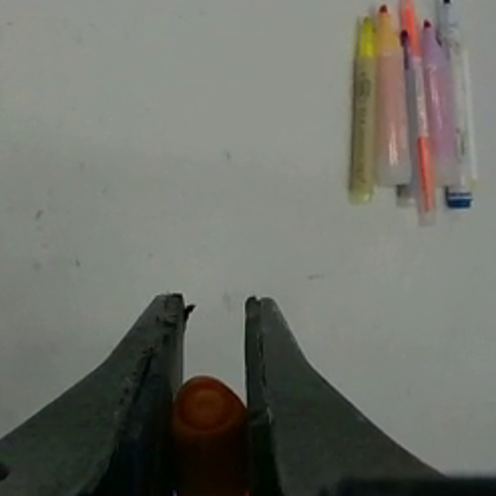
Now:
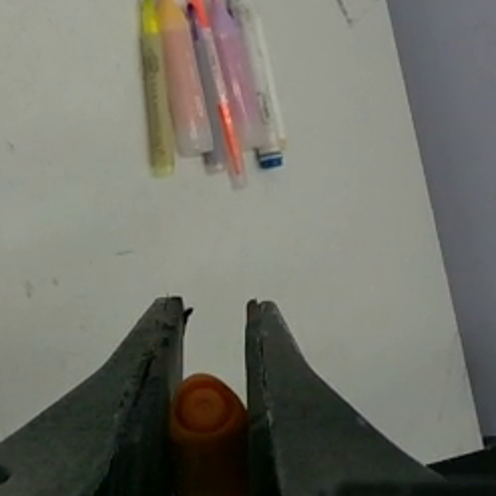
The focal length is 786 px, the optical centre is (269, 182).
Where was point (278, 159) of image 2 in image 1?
[467, 200]
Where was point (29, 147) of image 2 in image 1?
[244, 159]
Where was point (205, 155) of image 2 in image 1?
[400, 187]
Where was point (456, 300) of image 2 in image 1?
out of view
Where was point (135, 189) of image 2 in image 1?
[332, 214]
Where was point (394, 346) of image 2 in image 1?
out of view
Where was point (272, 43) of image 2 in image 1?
[473, 79]
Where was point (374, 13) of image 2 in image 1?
out of view
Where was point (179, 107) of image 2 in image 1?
[384, 135]
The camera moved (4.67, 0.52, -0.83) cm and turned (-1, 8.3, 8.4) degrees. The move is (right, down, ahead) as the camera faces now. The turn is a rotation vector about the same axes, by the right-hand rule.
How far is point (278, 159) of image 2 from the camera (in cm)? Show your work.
Same point in image 1: (467, 200)
Lens distortion: small
With the camera's turn undone = (467, 200) rotated by (1, -8.3, -8.4) degrees = (349, 166)
Disparity in x = 349 - 278 = 71 px
Pixels from centre = 349 - 269 = 80 px
Depth = (focal length × move right - pixels from centre × move ahead) / disparity = (786 × 4.67 - 80 × (-0.83)) / 71 = (3670.62 - (-66.4)) / 71 = 3737.02 / 71 = 52.6 cm
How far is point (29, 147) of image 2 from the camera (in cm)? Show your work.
Same point in image 1: (244, 159)
Lens distortion: small
With the camera's turn undone = (244, 159) rotated by (1, -8.3, -8.4) degrees = (125, 157)
Disparity in x = 125 - 29 = 96 px
Pixels from centre = 125 - 269 = -144 px
Depth = (focal length × move right - pixels from centre × move ahead) / disparity = (786 × 4.67 - (-144) × (-0.83)) / 96 = (3670.62 - 119.52) / 96 = 3551.1 / 96 = 37.0 cm
